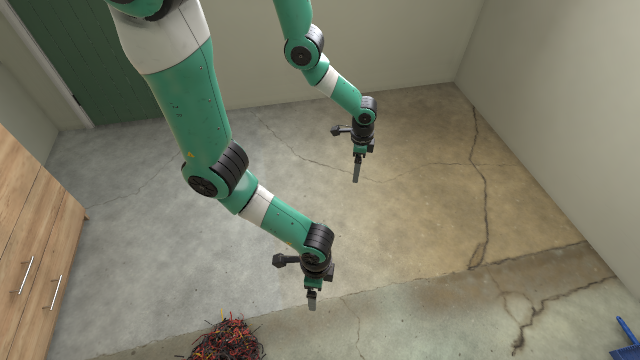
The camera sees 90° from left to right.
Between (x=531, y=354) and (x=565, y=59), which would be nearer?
(x=531, y=354)

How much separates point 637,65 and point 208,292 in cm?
237.9

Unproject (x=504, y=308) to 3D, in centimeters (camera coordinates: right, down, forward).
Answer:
(95.0, 66.2, 164.2)

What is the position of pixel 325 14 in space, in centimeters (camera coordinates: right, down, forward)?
(3.8, -114.6, 220.8)

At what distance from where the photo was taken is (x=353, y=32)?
2.35 m

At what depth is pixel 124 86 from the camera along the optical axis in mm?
2284

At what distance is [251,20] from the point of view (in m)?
2.13

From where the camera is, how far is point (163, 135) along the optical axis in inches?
95.41

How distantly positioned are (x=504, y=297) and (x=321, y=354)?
1.00m

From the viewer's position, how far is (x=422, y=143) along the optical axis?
2.40 m

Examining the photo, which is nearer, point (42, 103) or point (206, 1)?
point (206, 1)

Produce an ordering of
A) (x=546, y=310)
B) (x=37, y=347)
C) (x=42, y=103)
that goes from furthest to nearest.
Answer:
(x=42, y=103) > (x=546, y=310) > (x=37, y=347)

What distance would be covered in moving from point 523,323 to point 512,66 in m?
1.67

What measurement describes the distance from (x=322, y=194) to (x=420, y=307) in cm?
87.6

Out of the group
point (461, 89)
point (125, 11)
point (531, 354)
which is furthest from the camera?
point (461, 89)

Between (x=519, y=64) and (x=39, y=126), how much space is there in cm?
335.0

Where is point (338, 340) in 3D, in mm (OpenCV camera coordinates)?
(89, 773, 1536)

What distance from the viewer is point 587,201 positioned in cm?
185.8

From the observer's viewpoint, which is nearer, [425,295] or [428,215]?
[425,295]

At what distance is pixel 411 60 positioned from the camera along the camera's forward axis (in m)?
2.65

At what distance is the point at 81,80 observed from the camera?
218.5cm

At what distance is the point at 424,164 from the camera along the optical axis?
227.0 centimetres

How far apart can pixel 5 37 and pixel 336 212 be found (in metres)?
2.24
